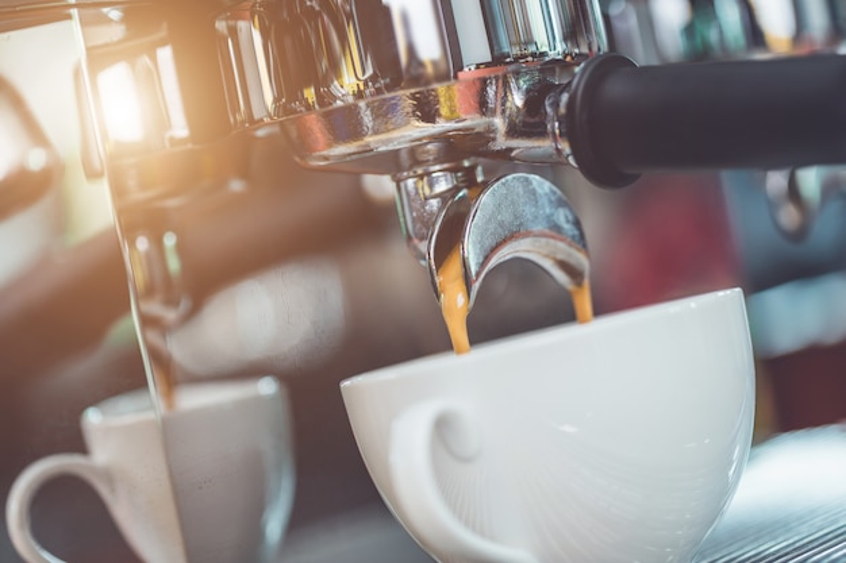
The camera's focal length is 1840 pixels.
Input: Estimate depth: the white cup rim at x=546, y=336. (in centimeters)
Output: 42.4 cm.
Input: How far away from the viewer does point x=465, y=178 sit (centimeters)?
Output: 46.2 cm.
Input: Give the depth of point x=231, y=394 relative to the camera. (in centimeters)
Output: 49.1 cm.
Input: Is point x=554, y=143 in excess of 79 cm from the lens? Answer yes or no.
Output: No.
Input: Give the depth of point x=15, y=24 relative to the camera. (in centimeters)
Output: 45.8 cm.
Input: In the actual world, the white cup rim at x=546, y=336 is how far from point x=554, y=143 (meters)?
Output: 0.046 m.
